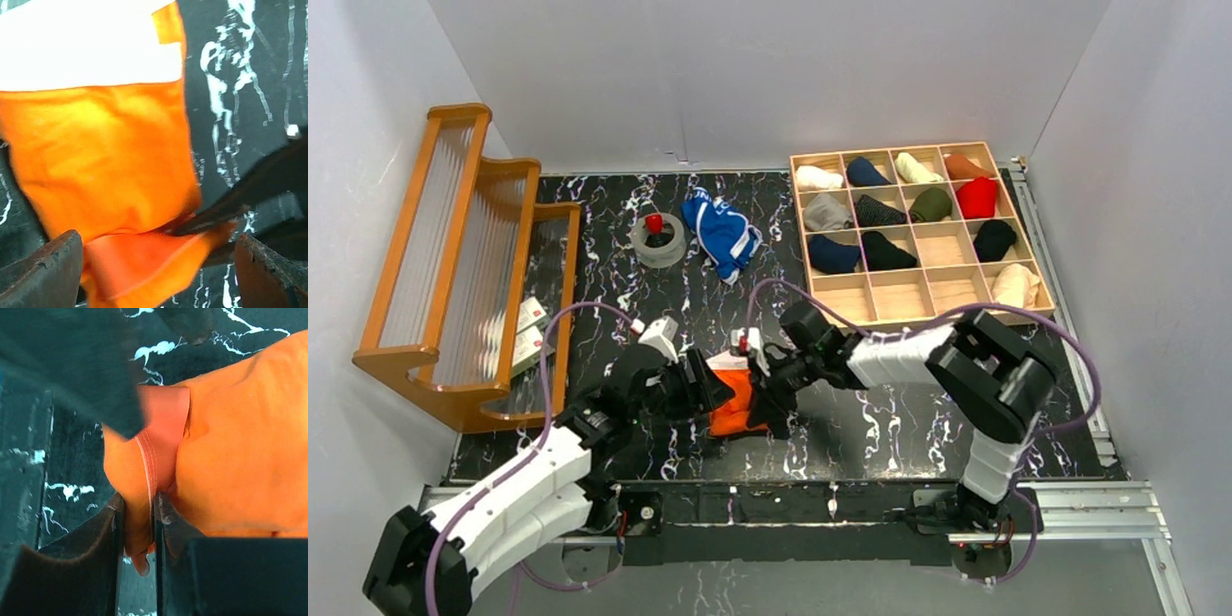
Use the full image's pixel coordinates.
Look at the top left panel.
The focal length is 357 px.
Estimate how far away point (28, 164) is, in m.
0.159
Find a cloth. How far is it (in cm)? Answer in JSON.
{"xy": [92, 153], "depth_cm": 17.0}
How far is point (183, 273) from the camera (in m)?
0.192
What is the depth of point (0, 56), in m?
0.140
